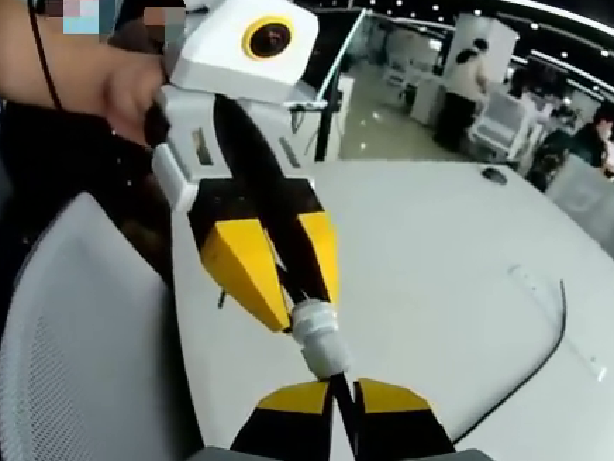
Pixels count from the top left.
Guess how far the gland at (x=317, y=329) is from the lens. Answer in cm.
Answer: 11.4 cm or so.
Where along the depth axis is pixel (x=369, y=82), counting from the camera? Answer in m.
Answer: Around 4.542 m.
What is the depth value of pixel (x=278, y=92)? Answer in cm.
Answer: Close to 17.0 cm.
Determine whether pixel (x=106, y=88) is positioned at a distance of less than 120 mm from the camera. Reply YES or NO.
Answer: NO.
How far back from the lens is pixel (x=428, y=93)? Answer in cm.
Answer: Around 352.7 cm.
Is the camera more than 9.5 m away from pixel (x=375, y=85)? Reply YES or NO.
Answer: NO.
